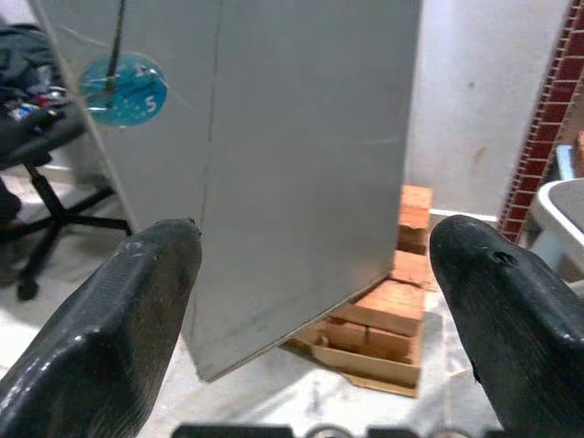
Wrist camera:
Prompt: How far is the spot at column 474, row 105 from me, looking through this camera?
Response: I'd say 94.7 cm.

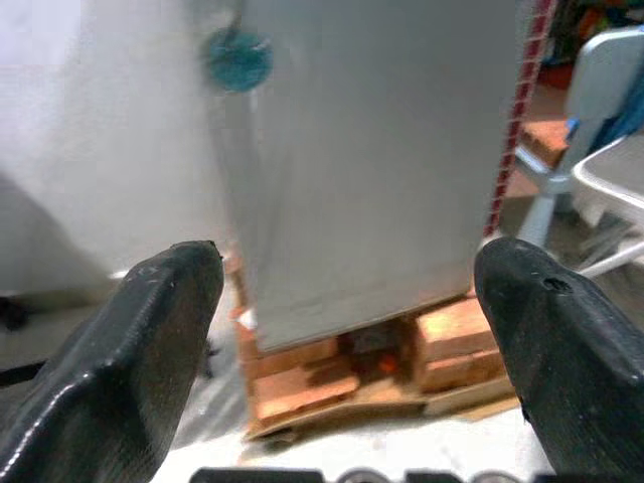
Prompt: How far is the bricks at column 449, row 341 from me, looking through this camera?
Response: I'd say 79.7 cm.

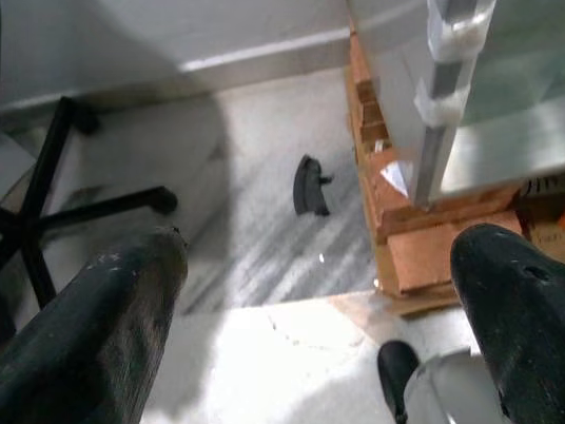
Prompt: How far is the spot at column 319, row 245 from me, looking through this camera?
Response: I'd say 80.3 cm.

